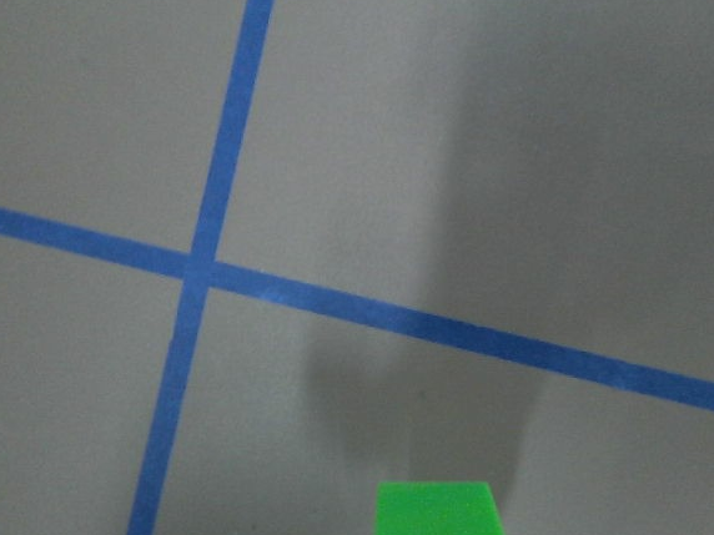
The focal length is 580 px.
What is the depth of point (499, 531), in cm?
13.5
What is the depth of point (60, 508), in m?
0.223
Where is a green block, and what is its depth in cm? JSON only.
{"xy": [440, 525], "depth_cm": 13.9}
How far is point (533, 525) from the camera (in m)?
0.213
